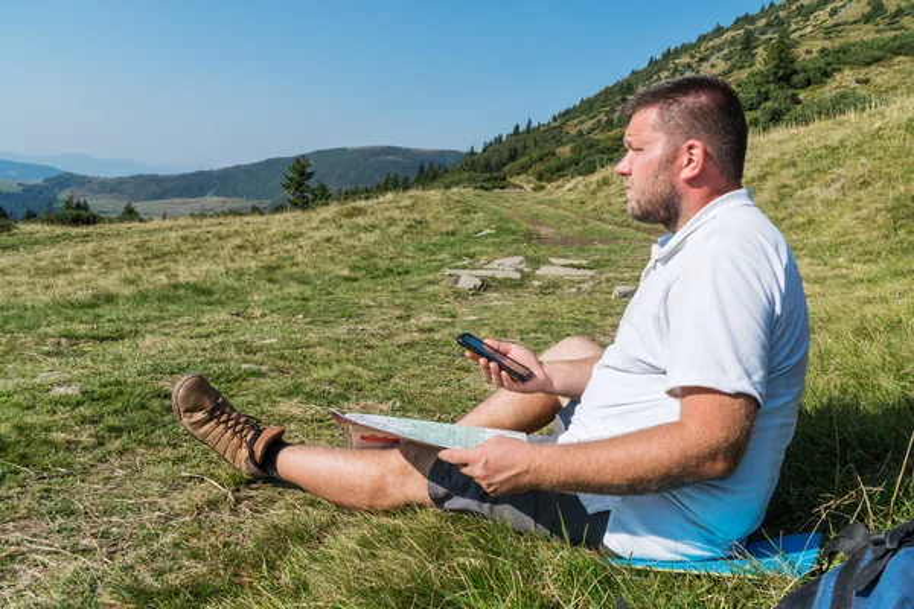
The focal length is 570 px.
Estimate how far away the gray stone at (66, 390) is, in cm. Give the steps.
Edges: (49, 391), (80, 389)
True size ~ 23.0 cm
Apparent size = sqrt((80 - 49)**2 + (391 - 389)**2) = 31 px
Distance = focal length * true size / apparent size = 570 * 23.0 / 31 = 422.9 cm
